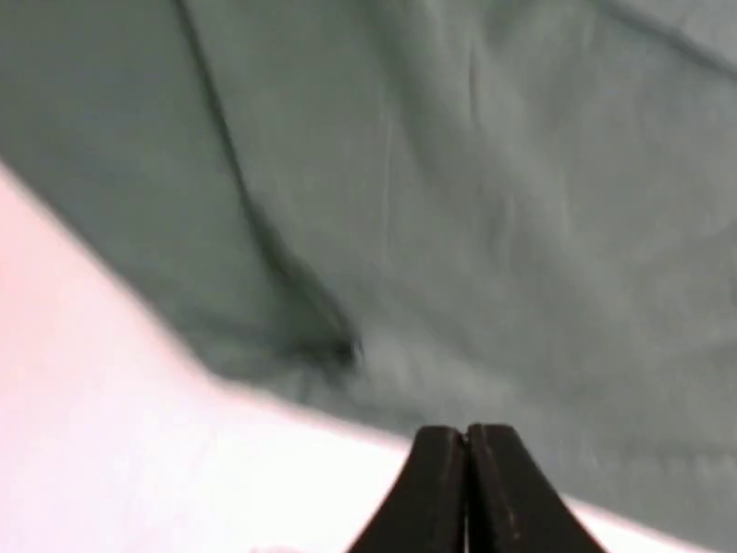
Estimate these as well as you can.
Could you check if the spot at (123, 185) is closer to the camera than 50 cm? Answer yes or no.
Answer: yes
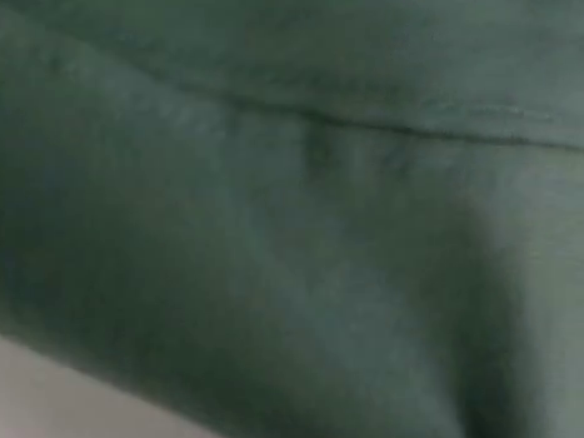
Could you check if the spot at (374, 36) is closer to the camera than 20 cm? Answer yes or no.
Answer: yes
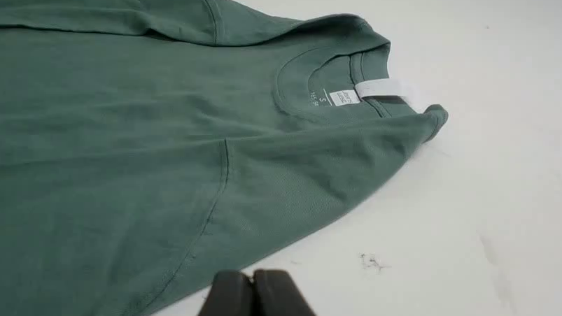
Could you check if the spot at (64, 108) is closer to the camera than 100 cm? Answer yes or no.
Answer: yes
